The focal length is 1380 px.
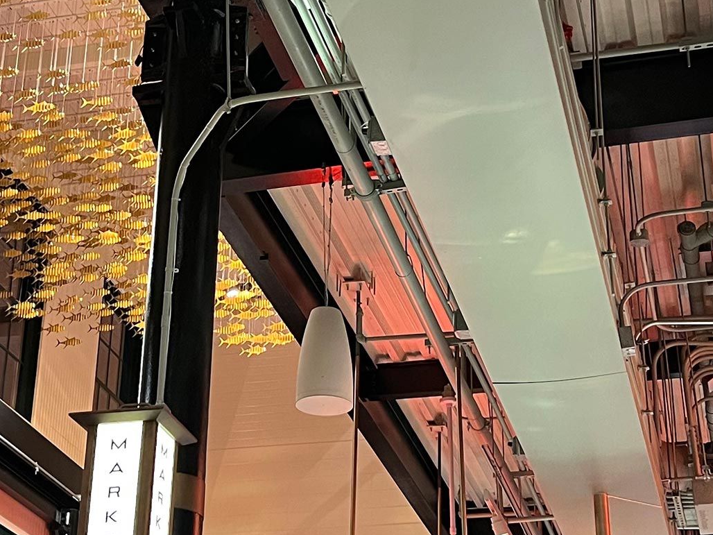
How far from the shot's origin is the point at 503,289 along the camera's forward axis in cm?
560

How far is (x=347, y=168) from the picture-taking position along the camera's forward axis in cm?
520

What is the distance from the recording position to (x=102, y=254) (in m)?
9.91

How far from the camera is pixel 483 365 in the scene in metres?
6.84

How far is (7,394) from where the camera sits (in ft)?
34.9

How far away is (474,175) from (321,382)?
1479mm

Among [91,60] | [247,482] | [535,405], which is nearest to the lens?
[535,405]

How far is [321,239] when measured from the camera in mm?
8592

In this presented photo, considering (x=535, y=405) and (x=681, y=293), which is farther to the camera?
(x=681, y=293)

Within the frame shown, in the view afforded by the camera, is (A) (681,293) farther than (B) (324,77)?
Yes

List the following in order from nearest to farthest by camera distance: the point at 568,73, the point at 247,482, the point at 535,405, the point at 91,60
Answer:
the point at 568,73, the point at 535,405, the point at 91,60, the point at 247,482

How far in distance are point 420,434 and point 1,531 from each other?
3.57 m

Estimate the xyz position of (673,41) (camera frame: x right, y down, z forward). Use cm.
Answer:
(121, -87, 539)

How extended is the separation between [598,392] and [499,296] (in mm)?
1152

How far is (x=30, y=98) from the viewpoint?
8.49 meters

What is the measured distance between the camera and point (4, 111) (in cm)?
880

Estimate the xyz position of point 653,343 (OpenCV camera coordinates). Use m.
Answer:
(1.93, 0.49, 9.12)

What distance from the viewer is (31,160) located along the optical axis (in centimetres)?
916

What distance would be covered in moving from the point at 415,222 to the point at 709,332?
401cm

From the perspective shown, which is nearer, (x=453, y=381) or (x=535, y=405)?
(x=535, y=405)

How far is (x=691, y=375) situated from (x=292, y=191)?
313cm

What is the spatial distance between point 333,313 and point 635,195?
2.51 meters

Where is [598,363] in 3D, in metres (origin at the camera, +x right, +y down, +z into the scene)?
(1.08, 0.43, 6.28)
